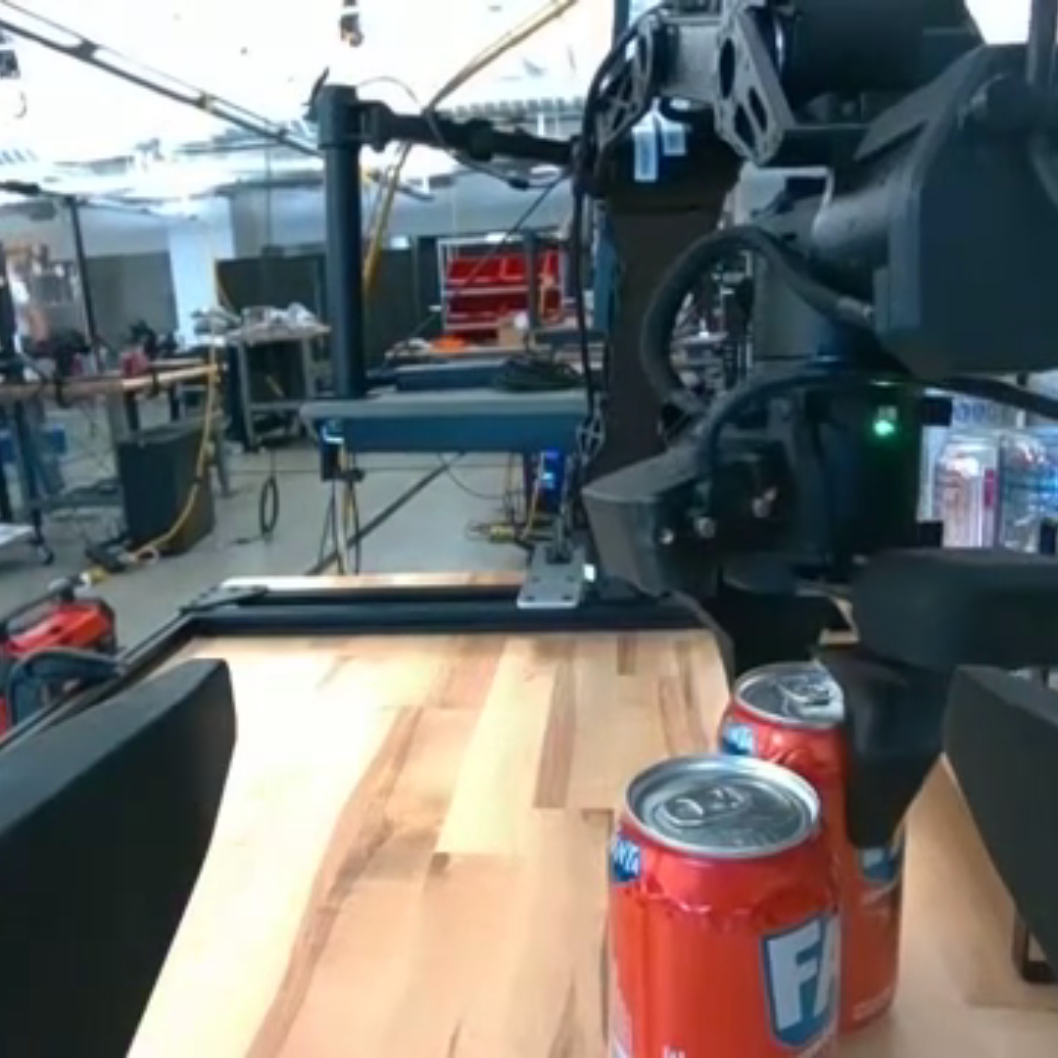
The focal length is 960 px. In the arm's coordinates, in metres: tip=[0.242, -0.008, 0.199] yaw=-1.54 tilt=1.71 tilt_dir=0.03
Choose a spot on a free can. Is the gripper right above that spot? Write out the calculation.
Free can: pixel (727, 900)
Spot straight below the gripper: below the picture
Offset right in the picture ≈ 0.041 m
Offset up in the picture ≈ 0.114 m
Picture right, in the arm's axes = (cos(yaw), sin(yaw)) = (cos(-1.54), sin(-1.54)) = (0.031, -1.000)
Picture up, in the arm's axes = (-sin(yaw), cos(yaw)) = (1.000, 0.031)
Move = offset right · picture right + offset up · picture up = 0.041 · (0.031, -1.000) + 0.114 · (1.000, 0.031) = (0.115, -0.037) m
Target = tip + move = (0.242, -0.008) + (0.115, -0.037) = (0.357, -0.045) m
Distance to move = √(0.115² + (-0.037)²) = 0.121 m
Lined up (within 0.02 m)? 0.121 ≥ 0.02, so no
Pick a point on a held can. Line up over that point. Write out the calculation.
Held can: pixel (794, 721)
Spot straight below the gripper: below the picture
Offset right in the picture ≈ 0.078 m
Offset up in the picture ≈ 0.190 m
Picture right, in the arm's axes = (cos(yaw), sin(yaw)) = (cos(-1.54), sin(-1.54)) = (0.031, -1.000)
Picture up, in the arm's axes = (-sin(yaw), cos(yaw)) = (1.000, 0.031)
Move = offset right · picture right + offset up · picture up = 0.078 · (0.031, -1.000) + 0.190 · (1.000, 0.031) = (0.192, -0.072) m
Target = tip + move = (0.242, -0.008) + (0.192, -0.072) = (0.434, -0.080) m
Distance to move = √(0.192² + (-0.072)²) = 0.205 m
Lined up to begin with (within 0.02 m)? 0.205 ≥ 0.02, so no
